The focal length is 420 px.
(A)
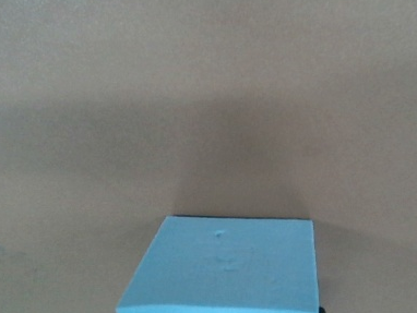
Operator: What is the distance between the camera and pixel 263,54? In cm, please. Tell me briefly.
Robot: Somewhere near 15.4 cm.
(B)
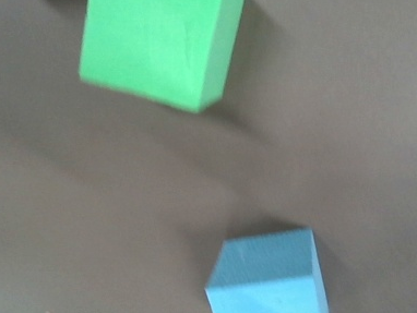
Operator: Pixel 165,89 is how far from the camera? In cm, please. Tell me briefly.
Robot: Around 20.2 cm.
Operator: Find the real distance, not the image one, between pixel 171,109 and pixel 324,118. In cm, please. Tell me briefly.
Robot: Approximately 9.4 cm.
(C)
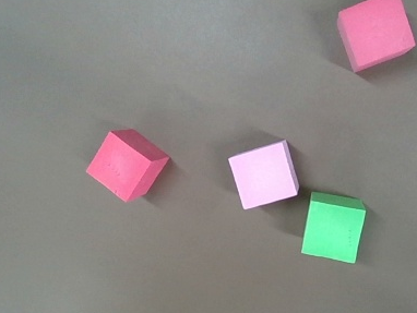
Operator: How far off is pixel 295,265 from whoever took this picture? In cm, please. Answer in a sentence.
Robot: It's roughly 52.3 cm from the lens.
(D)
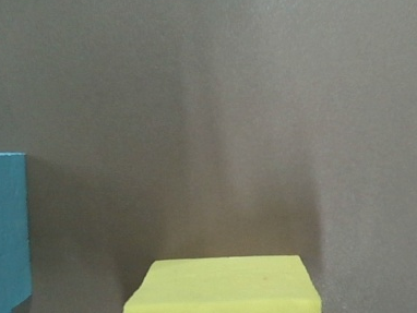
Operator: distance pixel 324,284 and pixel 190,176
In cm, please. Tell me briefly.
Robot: Best guess: 7.5 cm.
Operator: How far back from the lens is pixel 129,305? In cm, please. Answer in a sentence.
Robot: Its depth is about 12.8 cm.
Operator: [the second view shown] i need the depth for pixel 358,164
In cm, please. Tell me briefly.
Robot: Somewhere near 25.0 cm.
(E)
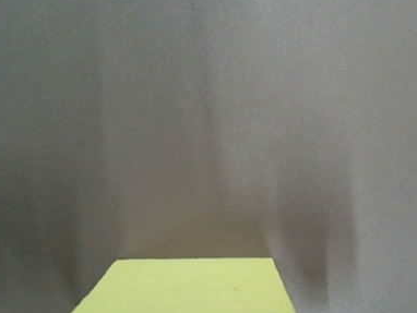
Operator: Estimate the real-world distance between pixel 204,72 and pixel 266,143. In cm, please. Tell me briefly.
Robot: Just about 3.7 cm.
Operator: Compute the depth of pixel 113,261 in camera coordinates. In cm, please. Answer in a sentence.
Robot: I'd say 16.9 cm.
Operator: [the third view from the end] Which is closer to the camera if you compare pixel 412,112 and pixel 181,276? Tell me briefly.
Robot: Pixel 412,112, I think.
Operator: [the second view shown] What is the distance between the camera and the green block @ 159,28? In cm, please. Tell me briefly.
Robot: Roughly 19.6 cm from the viewpoint.
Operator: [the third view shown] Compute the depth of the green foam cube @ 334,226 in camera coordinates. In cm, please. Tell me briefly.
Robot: 44.6 cm or so.
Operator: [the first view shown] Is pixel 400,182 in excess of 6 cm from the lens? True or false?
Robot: True.
